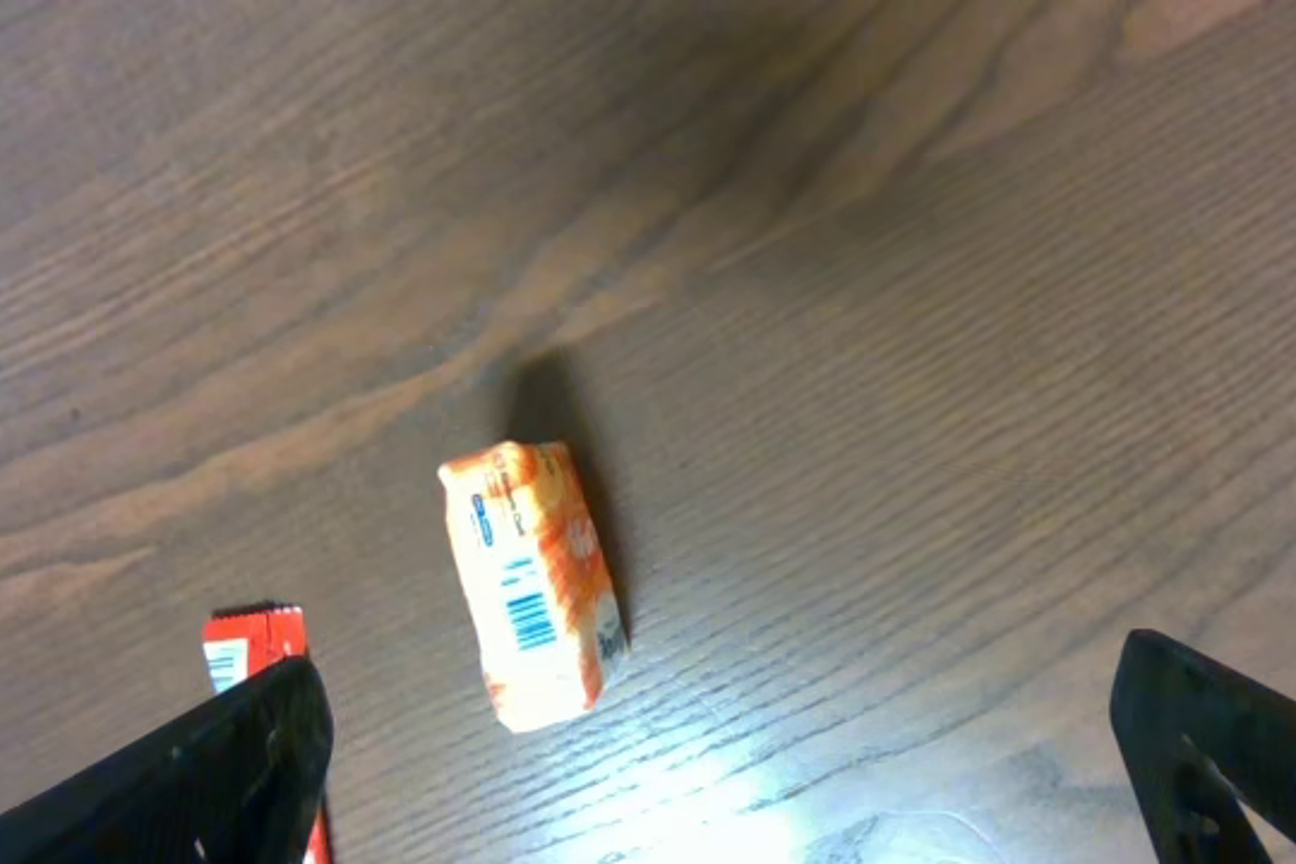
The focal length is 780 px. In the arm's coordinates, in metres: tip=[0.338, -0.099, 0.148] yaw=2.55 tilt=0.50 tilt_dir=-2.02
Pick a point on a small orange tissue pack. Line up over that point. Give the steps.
Small orange tissue pack: at (536, 584)
Spot straight below the gripper: (745, 567)
Offset right in the picture ≈ -0.053 m
Offset up in the picture ≈ 0.000 m
Picture right, in the arm's axes = (cos(yaw), sin(yaw)) = (cos(2.55), sin(2.55)) = (-0.830, 0.558)
Picture up, in the arm's axes = (-sin(yaw), cos(yaw)) = (-0.558, -0.830)
Move = offset right · picture right + offset up · picture up = -0.053 · (-0.830, 0.558) + 0.000 · (-0.558, -0.830) = (0.044, -0.030) m
Target = tip + move = (0.338, -0.099) + (0.044, -0.030) = (0.382, -0.129) m
Length of the move = √(0.044² + (-0.030)²) = 0.053 m
Lined up before moving (within 0.02 m)? 0.053 ≥ 0.02, so no
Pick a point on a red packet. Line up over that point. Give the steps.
Red packet: at (255, 637)
Spot straight below the gripper: (745, 567)
Offset right in the picture ≈ -0.168 m
Offset up in the picture ≈ -0.026 m
Picture right, in the arm's axes = (cos(yaw), sin(yaw)) = (cos(2.55), sin(2.55)) = (-0.830, 0.558)
Picture up, in the arm's axes = (-sin(yaw), cos(yaw)) = (-0.558, -0.830)
Move = offset right · picture right + offset up · picture up = -0.168 · (-0.830, 0.558) + (-0.026) · (-0.558, -0.830) = (0.154, -0.072) m
Target = tip + move = (0.338, -0.099) + (0.154, -0.072) = (0.492, -0.171) m
Length of the move = √(0.154² + (-0.072)²) = 0.170 m
Lined up before moving (within 0.02 m)? 0.170 ≥ 0.02, so no
